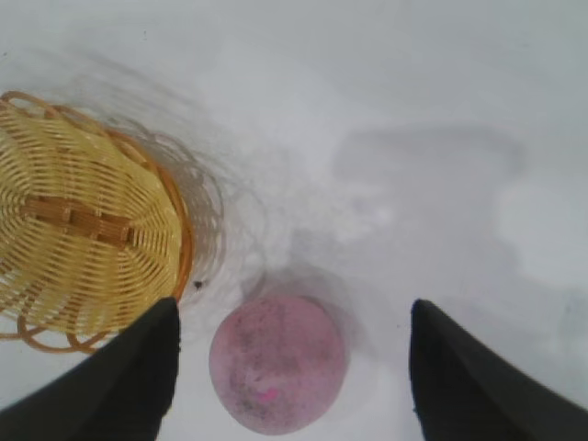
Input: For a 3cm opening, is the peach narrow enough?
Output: No
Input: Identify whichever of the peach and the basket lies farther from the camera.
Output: The basket is the farther one.
